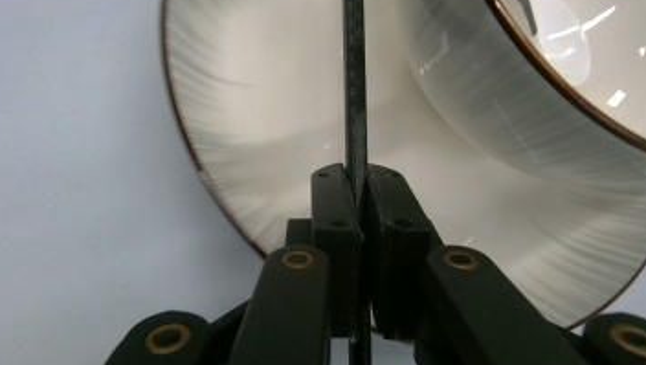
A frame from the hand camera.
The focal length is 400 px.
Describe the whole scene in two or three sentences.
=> A black gripper reaches in from the bottom of the view, with a thin, dark stick running up between its jaws. Behind it is a wide, cream-coloured dish with a streaky pattern near its brown edge, and a similar smaller dish is at the top right. They are on a plain, pale surface.
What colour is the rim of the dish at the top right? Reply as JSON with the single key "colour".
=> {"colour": "brown"}
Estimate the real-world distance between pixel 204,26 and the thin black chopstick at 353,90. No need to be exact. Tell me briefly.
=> Roughly 5 centimeters in a straight line.
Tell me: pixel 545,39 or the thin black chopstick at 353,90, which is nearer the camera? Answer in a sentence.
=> The thin black chopstick at 353,90 is closest.
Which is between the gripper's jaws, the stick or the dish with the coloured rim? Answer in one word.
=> Stick
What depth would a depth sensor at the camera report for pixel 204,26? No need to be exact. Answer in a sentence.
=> The camera is 12 centimeters from pixel 204,26.
